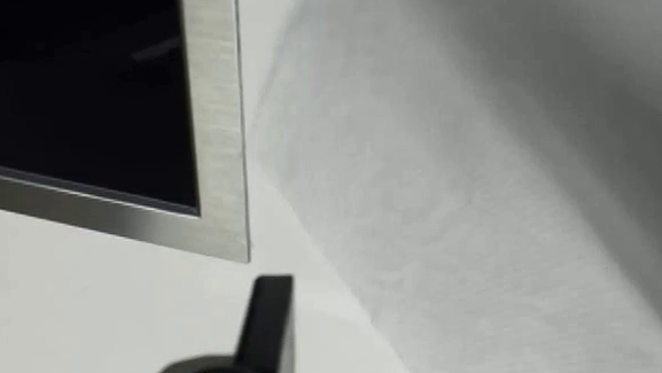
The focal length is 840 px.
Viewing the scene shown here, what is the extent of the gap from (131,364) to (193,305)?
0.051 metres

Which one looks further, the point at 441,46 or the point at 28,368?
the point at 28,368

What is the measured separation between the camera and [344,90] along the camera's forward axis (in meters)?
0.237

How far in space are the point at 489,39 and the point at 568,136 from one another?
0.033 m

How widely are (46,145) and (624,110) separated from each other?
0.623 feet

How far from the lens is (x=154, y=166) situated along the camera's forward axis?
0.280m

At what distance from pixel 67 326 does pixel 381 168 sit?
16.3 centimetres

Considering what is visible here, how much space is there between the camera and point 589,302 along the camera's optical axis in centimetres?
24.7

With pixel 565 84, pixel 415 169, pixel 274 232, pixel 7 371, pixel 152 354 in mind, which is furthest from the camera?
pixel 7 371

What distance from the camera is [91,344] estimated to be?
33.9 cm

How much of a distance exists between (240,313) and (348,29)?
0.121 metres

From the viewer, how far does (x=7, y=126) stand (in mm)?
300

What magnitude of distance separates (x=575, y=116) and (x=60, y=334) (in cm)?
22.7

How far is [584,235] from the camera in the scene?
23.5cm

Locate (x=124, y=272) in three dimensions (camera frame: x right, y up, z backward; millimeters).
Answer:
(-76, -32, -309)

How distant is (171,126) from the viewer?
0.946ft

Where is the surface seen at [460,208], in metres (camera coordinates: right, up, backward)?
(0.038, -0.006, -0.245)

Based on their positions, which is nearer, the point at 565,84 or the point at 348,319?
the point at 565,84

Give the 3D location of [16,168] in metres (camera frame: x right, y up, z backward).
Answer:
(-0.107, 0.006, -0.289)

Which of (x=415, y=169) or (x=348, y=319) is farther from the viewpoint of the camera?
(x=348, y=319)

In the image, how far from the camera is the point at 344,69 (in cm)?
23.4

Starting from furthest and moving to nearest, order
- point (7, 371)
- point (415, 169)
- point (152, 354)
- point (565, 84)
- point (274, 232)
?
point (7, 371), point (152, 354), point (274, 232), point (415, 169), point (565, 84)

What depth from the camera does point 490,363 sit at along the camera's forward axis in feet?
0.891
